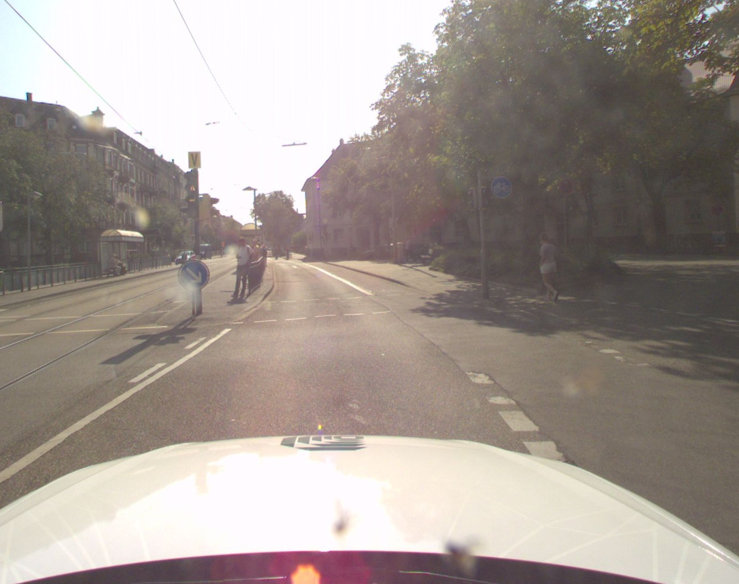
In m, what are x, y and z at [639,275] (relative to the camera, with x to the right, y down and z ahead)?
(9.51, -0.68, 19.45)

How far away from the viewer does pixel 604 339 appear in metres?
8.03

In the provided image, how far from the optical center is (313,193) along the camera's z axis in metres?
66.1

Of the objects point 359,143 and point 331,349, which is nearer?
point 331,349

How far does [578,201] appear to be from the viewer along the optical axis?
49.2 meters

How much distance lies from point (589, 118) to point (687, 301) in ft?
29.2

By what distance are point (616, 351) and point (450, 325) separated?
302 centimetres

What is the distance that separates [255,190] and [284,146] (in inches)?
499

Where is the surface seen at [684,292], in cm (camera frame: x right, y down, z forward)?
(772, -7, 1363)

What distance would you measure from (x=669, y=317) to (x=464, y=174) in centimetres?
1209

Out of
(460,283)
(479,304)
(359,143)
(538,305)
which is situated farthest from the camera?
(359,143)

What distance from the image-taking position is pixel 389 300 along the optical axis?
1451 centimetres

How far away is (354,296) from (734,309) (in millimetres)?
9086

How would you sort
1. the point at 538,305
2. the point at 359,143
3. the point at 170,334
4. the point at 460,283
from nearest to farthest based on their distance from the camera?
1. the point at 170,334
2. the point at 538,305
3. the point at 460,283
4. the point at 359,143

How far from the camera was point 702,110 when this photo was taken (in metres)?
31.8

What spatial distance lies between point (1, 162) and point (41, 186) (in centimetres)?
519

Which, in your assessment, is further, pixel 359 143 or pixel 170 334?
pixel 359 143

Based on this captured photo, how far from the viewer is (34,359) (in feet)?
23.4

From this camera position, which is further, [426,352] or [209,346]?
[209,346]

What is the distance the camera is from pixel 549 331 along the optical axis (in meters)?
8.76

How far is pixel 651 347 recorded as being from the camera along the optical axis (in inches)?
289

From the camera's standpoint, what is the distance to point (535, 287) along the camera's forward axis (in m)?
15.4

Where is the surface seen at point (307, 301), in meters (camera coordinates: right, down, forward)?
(-1.86, 0.25, 14.53)
